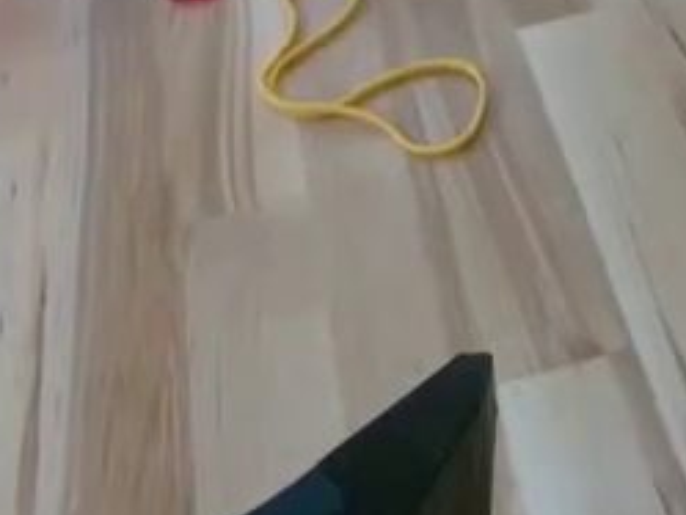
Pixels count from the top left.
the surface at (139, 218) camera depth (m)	0.33
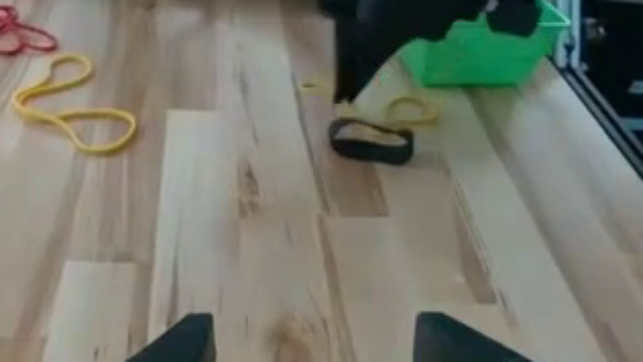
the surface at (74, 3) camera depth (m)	0.54
